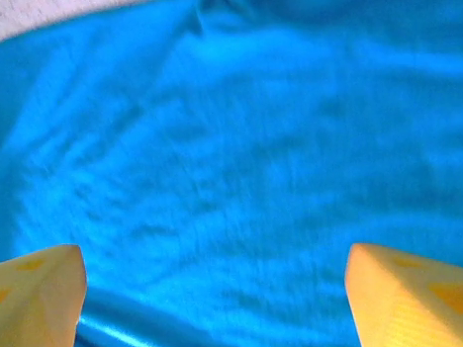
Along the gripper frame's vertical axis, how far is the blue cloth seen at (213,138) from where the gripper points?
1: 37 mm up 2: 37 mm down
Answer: 2
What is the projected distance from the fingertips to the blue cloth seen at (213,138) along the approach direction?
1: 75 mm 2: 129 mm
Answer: 2
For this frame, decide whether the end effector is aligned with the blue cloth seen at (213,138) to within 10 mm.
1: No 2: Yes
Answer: 1
